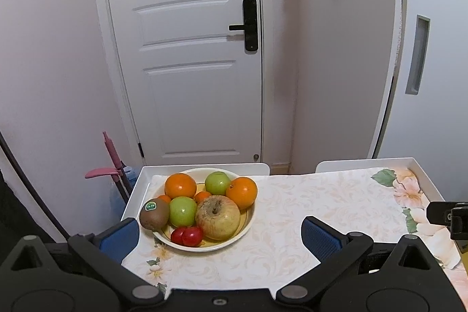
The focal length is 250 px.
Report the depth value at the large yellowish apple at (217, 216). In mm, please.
Roughly 382 mm.
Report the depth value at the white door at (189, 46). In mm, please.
Roughly 1186 mm.
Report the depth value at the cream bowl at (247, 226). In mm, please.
Roughly 398 mm.
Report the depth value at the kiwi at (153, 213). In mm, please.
Roughly 382 mm.
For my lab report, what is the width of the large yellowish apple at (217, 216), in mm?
Roughly 71 mm.
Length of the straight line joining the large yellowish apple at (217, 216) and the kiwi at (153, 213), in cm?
Roughly 10.0 cm.
